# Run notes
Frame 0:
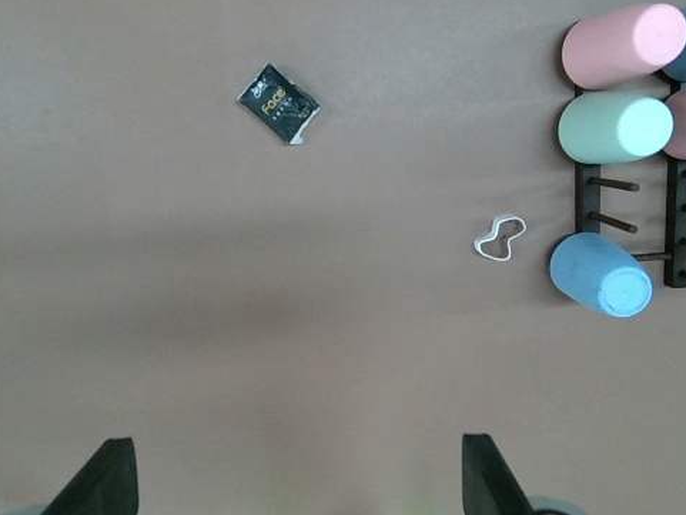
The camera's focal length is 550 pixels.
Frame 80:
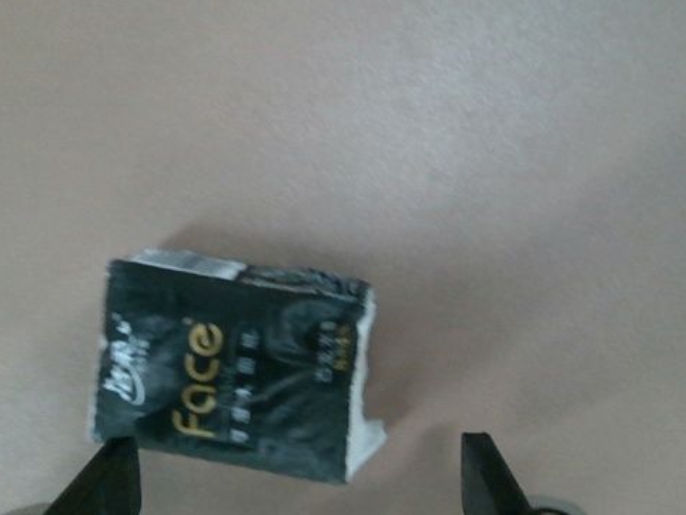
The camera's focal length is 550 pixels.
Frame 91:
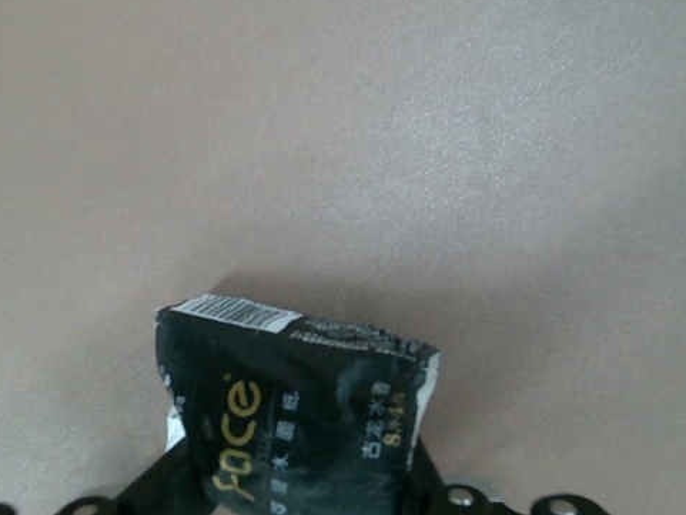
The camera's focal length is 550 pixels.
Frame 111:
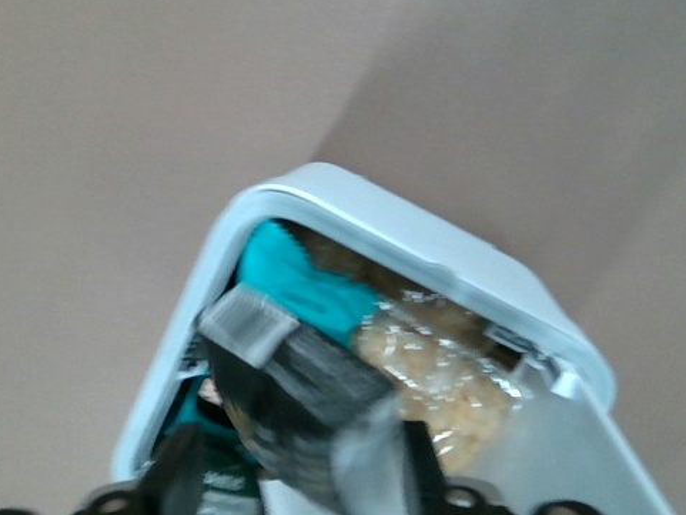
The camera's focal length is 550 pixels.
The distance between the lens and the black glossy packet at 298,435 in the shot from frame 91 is 11.6cm.
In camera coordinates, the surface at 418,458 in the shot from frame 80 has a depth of 16.7cm.
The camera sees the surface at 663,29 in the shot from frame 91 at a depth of 14.3cm.
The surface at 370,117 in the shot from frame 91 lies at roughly 15.0cm from the camera.
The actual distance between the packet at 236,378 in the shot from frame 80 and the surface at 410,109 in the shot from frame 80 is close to 8.8cm.
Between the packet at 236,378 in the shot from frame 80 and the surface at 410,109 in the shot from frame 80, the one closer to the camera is the packet at 236,378 in the shot from frame 80.
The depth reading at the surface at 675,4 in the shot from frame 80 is 15.2cm.
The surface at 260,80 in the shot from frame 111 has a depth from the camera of 28.1cm.
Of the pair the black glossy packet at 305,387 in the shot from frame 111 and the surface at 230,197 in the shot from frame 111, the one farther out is the surface at 230,197 in the shot from frame 111.
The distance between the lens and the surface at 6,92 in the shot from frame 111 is 29.8cm.
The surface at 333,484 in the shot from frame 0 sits 72.9cm from the camera.
